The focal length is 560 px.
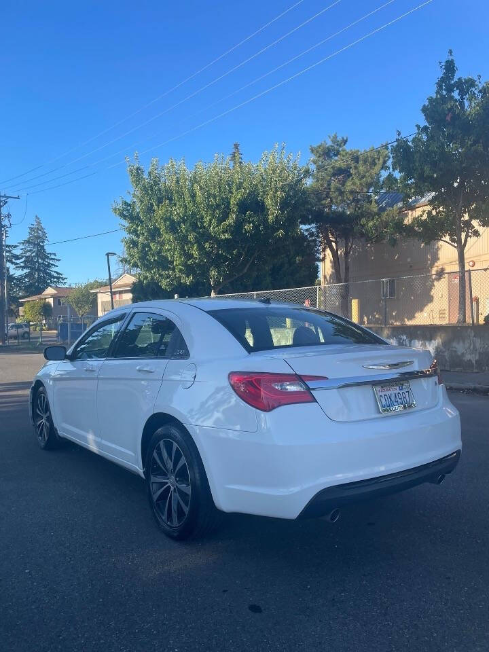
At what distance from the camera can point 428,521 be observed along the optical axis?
397 cm

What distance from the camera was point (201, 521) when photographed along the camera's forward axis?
3.49 meters

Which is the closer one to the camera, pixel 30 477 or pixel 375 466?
pixel 375 466

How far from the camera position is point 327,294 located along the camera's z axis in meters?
16.0

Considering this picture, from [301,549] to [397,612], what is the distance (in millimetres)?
859

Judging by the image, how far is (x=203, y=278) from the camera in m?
23.7

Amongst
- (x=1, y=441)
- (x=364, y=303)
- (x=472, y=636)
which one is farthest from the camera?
(x=364, y=303)

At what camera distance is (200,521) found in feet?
11.5

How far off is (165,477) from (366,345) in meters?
1.65

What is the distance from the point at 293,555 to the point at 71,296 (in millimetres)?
68029

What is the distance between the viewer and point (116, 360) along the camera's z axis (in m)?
4.60

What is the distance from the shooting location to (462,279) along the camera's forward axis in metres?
13.4

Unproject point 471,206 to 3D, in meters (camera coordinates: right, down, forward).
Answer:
(7.07, -3.72, 17.59)

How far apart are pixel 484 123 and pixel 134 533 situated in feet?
49.9

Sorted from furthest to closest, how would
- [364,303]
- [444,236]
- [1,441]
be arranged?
[444,236] > [364,303] > [1,441]

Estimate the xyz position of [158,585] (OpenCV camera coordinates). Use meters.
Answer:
(-0.48, 1.44, 3.12)

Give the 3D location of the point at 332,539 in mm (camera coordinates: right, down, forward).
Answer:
(577, 1401, 3699)

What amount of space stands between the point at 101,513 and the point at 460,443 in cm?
264

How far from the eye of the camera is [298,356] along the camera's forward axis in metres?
3.37

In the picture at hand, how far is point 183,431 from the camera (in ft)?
11.8

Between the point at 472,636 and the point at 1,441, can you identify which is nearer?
the point at 472,636

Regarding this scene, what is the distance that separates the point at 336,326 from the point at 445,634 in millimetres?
2329

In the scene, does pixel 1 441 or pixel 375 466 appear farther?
pixel 1 441
